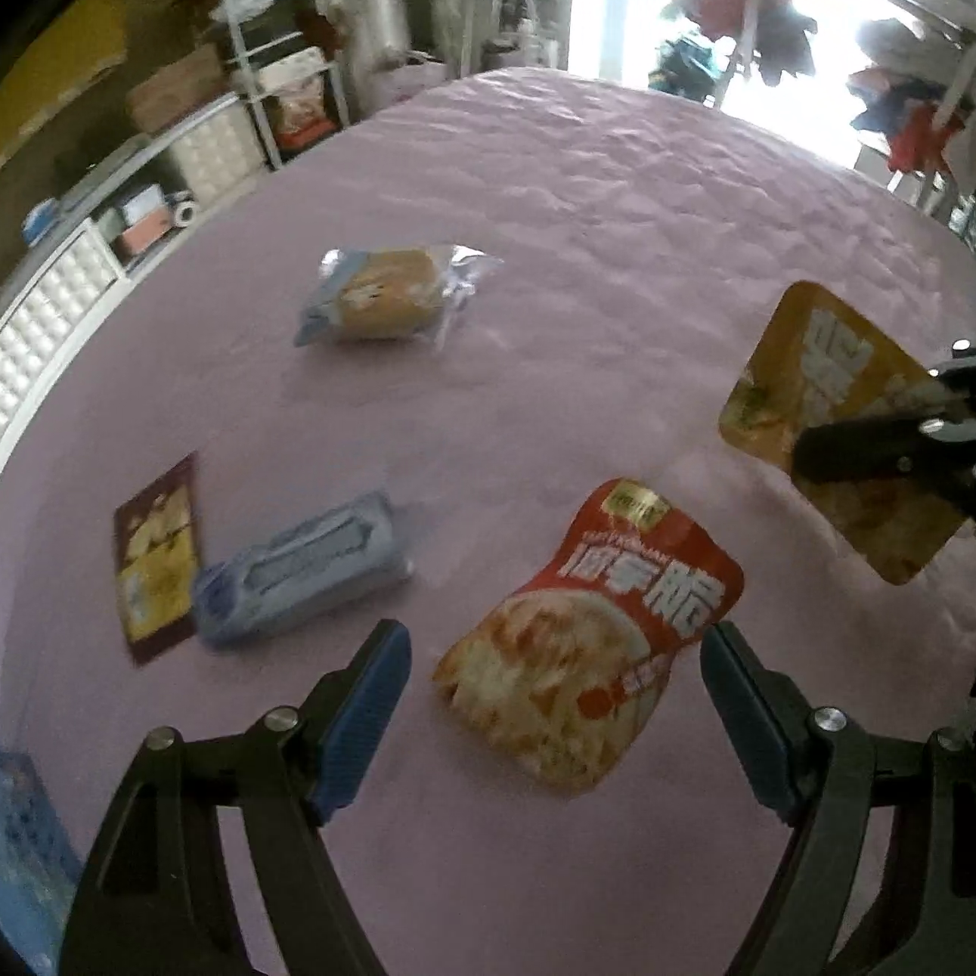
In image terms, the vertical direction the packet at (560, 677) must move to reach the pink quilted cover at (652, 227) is up.
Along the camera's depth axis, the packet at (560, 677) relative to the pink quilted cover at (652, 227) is closer.
